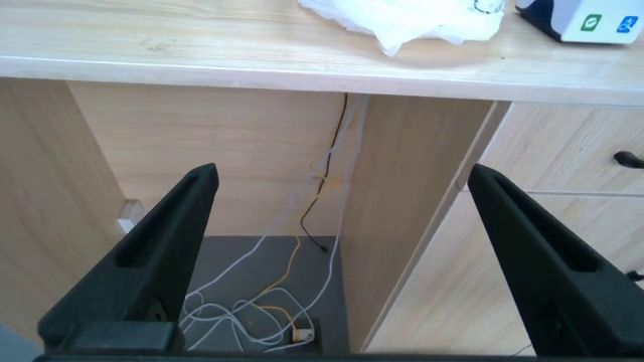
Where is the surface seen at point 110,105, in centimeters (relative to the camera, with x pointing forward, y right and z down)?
(80.5, -50.6, -20.4)

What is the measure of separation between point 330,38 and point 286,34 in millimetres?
49

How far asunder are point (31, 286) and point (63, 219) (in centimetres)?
14.9

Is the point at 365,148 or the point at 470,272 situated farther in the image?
the point at 365,148

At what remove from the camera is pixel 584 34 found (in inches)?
14.31

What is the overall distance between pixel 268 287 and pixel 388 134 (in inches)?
26.88

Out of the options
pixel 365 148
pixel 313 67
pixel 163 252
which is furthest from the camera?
pixel 365 148

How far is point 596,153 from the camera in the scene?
1.351 ft

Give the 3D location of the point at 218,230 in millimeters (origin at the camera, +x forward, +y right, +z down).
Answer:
(1199, -359, 152)

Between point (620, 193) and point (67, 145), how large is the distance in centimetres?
107.1

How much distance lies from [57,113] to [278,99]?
19.19 inches

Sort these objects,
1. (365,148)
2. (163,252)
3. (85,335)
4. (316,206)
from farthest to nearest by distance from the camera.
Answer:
1. (316,206)
2. (365,148)
3. (163,252)
4. (85,335)

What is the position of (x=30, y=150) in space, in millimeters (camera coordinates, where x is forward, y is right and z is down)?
(671, -580, -78)

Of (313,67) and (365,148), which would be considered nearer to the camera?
(313,67)

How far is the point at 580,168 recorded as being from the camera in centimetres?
43.5

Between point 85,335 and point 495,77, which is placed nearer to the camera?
point 85,335

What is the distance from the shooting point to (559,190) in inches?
18.60

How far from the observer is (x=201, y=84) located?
0.31 metres

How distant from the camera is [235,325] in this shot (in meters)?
1.02

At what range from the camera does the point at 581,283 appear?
7.8 cm

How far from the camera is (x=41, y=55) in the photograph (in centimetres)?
29.9

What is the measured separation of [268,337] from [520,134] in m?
0.90

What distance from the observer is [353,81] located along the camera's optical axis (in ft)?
1.06
